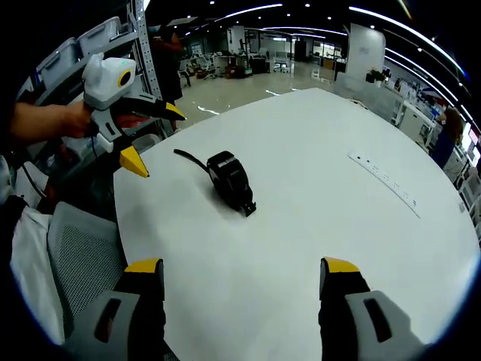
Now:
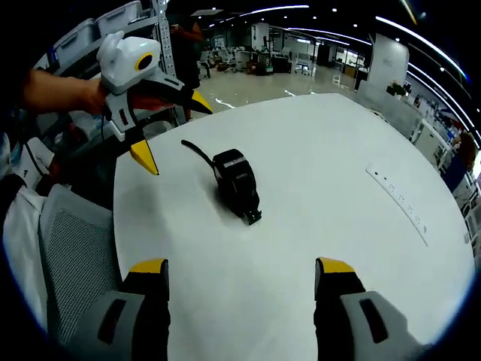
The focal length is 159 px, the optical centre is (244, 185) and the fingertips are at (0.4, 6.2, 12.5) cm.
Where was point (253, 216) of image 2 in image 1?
[249, 208]
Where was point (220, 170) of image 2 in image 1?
[215, 170]
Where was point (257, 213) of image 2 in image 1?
[252, 204]
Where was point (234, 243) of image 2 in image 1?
[233, 236]
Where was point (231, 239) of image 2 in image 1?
[231, 232]
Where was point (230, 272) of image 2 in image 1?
[230, 266]
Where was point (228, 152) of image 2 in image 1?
[220, 154]
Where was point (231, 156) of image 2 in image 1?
[223, 157]
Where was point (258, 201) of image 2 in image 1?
[251, 194]
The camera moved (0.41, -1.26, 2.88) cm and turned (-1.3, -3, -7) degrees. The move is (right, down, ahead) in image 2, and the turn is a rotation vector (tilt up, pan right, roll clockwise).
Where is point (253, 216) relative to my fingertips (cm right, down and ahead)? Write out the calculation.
In image 1: (249, 208)
Lens distortion: small
Corrected for the turn = (249, 208) rotated by (1.3, 3, 7) degrees = (255, 205)
Shift in y = 205 − 216 = -11 px
Pixels from centre = 205 − 185 = 20 px
Depth = (focal length × move down − pixels from centre × move ahead) ÷ shift = (159 × (-1.26) − 20 × 2.88) ÷ (-11) = (-200.34 − 57.6) ÷ (-11) = -257.94 ÷ (-11) = 23.4 cm
Right of the camera = (x − centre x) × depth ÷ focal length = (253 − 244) × 23.4 ÷ 159 = 1.3 cm
Down from the camera = (y − centre y) × depth ÷ focal length = (216 − 185) × 23.4 ÷ 159 = 4.6 cm
Offset = (right, down, depth) − fingertips = (1.3, 4.6, 23.4) − (0.4, 6.2, 12.5) = (0.9, -1.6, 10.9) cm
Between the fingers? no
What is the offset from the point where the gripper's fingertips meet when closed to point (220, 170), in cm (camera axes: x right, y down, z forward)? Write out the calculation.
In image 1: (215, 170)
Lens distortion: small
Corrected for the turn = (215, 170) rotated by (1.3, 3, 7) degrees = (226, 164)
Shift in x = 226 − 220 = 6 px, too small to triangulate
Depth ≈ 22.2 cm
Right of the camera = (x − centre x) × depth ÷ focal length = (220 − 244) × 22.2 ÷ 159 = -3.4 cm
Down from the camera = (y − centre y) × depth ÷ focal length = (170 − 185) × 22.2 ÷ 159 = -2.1 cm
Offset = (right, down, depth) − fingertips = (-3.4, -2.1, 22.2) − (0.4, 6.2, 12.5) = (-3.8, -8.3, 9.7) cm
Between the fingers? no
